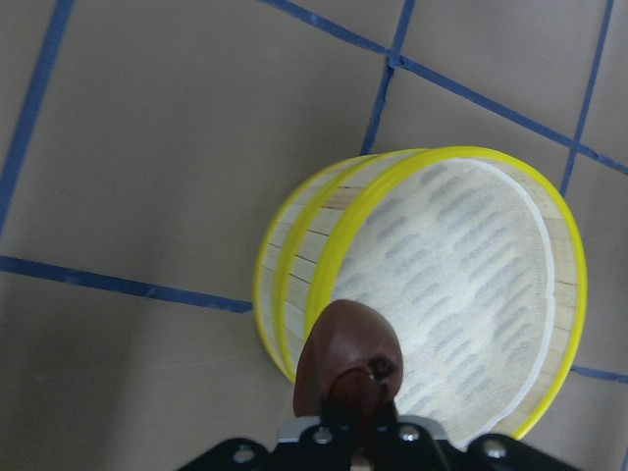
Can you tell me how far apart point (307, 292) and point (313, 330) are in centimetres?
9.8

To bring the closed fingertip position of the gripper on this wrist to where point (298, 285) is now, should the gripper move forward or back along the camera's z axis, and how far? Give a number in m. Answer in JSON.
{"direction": "forward", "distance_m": 0.121}

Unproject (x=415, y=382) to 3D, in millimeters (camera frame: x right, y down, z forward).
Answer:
(71, 104, 326)

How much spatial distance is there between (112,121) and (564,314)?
0.36 metres

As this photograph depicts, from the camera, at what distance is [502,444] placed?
0.11 m

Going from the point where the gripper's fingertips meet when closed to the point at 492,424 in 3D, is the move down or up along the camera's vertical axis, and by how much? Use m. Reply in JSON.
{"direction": "down", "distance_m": 0.081}

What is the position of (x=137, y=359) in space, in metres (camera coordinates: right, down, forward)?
(-0.132, 0.091, 0.337)

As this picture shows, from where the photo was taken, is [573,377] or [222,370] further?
[573,377]

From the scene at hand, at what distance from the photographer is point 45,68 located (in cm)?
29.9

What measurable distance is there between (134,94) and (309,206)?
0.481 feet

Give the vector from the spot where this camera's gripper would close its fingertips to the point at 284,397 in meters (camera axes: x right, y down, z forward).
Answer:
(-0.040, 0.079, 0.225)

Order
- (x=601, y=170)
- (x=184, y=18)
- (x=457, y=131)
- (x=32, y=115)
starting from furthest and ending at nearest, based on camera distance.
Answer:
(x=601, y=170), (x=457, y=131), (x=184, y=18), (x=32, y=115)

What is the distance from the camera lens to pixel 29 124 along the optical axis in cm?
29.9

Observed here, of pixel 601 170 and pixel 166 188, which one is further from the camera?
pixel 601 170

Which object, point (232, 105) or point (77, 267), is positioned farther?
point (232, 105)

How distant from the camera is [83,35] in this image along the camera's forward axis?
1.003ft

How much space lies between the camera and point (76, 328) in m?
0.32

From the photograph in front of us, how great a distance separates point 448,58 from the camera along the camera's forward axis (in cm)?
42.0

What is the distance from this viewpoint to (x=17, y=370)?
30.7cm

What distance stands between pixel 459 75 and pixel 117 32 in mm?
294

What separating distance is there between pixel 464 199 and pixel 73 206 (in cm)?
27.2

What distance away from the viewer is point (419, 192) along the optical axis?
30.5 cm

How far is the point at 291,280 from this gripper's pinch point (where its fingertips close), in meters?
0.14

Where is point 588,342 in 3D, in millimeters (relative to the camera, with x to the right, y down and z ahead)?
(316, 123, 528)

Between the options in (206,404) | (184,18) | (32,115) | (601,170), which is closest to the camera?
(32,115)

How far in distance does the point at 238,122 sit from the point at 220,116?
0.58 inches

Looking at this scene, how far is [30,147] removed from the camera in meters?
0.30
